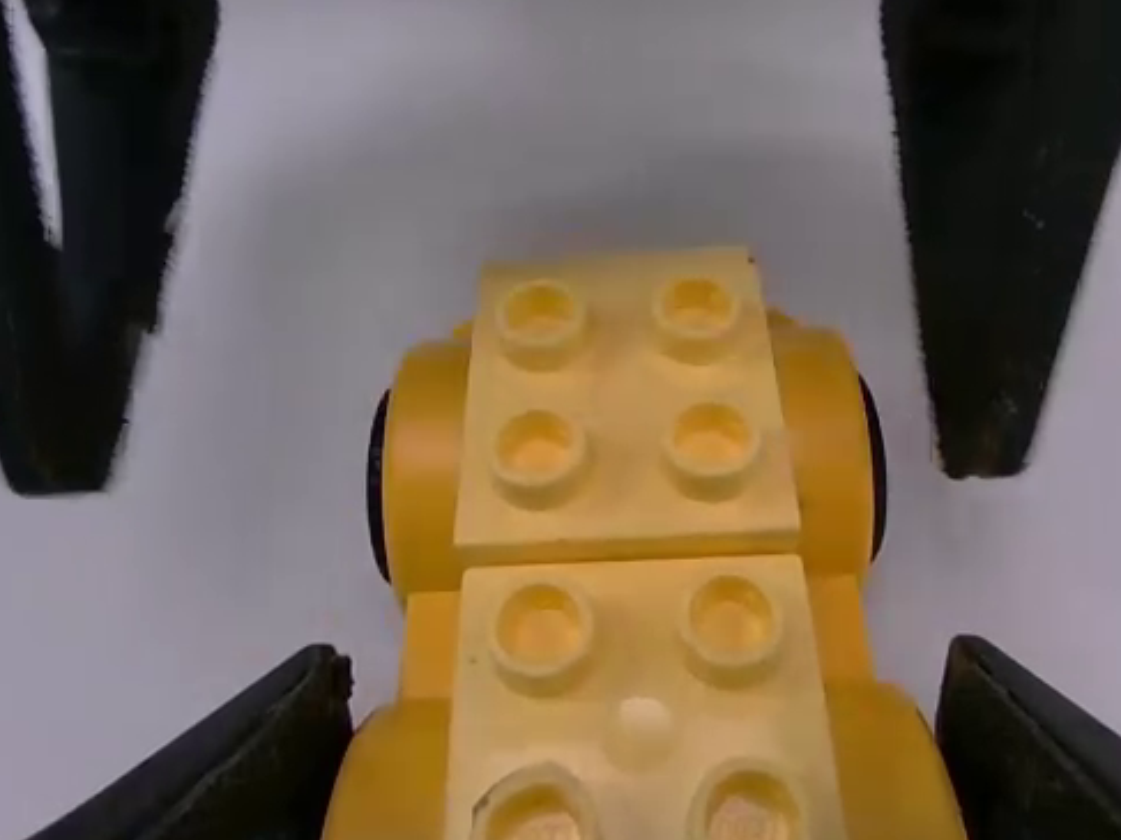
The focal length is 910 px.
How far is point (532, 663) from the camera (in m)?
0.07
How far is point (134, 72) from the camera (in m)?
0.11
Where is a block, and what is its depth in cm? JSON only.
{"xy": [641, 737], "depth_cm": 7.2}
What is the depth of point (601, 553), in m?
0.08
